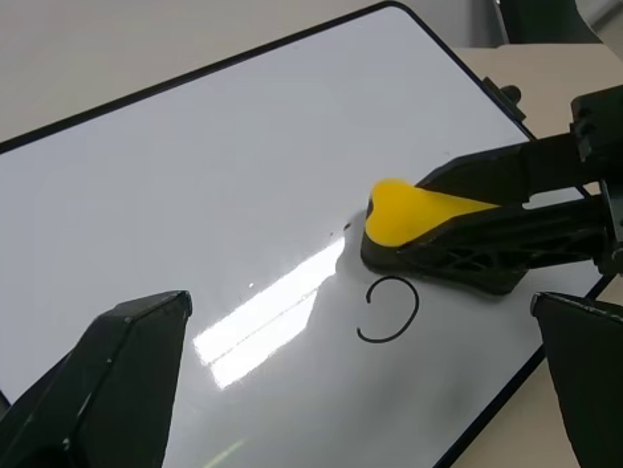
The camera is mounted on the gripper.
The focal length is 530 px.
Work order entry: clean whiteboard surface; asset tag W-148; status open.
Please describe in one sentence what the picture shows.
A black robotic gripper holds a yellow and dark eraser against a glossy whiteboard, beside a curved black marker line.

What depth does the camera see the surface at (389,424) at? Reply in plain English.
About 19.5 cm.

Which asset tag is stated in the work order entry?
Asset tag W-148

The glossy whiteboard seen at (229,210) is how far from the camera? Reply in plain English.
About 23.1 cm from the camera.

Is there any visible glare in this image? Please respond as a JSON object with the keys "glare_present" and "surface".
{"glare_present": true, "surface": "whiteboard"}

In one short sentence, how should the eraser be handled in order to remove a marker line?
Hold it firmly by its upper part and wipe its underside flat across the line with light pressure.

